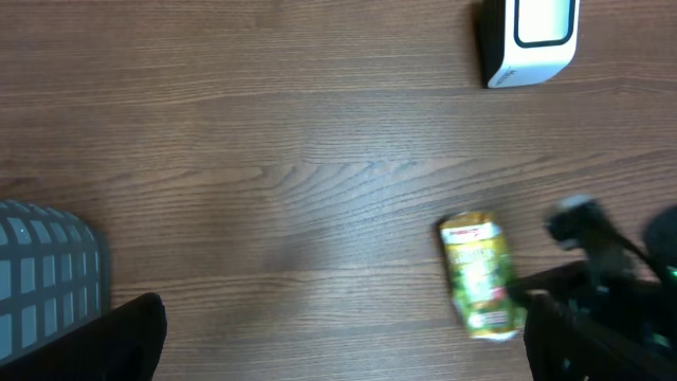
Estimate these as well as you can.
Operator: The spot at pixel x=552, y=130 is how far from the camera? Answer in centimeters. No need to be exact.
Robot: 44
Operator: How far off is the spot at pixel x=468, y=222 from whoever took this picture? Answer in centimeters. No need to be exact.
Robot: 39
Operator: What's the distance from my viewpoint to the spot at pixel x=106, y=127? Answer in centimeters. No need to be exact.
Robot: 39
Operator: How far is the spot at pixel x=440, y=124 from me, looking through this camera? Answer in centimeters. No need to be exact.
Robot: 43
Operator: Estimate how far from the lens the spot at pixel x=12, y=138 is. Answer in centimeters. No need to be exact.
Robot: 38
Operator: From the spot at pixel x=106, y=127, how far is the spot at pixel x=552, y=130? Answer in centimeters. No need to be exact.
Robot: 55
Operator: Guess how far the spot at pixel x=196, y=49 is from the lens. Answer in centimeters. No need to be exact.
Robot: 41
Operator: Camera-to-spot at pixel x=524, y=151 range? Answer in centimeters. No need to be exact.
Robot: 44
